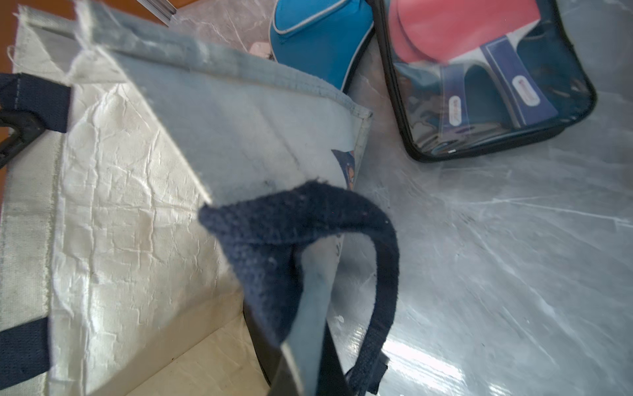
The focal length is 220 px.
How far does the camera sit from pixel (398, 327)? Answer in mm. -> about 274 mm
Pixel (170, 313) is how far from the camera? Answer in mm. -> about 243 mm
is pixel (406, 348) closer than 100 mm to the camera -> no
Please tell me the depth of pixel (544, 19) as seen from the camera. Answer in mm. -> about 243 mm
the camera and pixel (413, 308) less than 100 mm apart? -> no
Pixel (567, 329) from pixel (406, 348), distance? Answer in mm. -> about 150 mm
Estimate how far from the lens pixel (482, 153) is. Answer in mm. -> about 258 mm
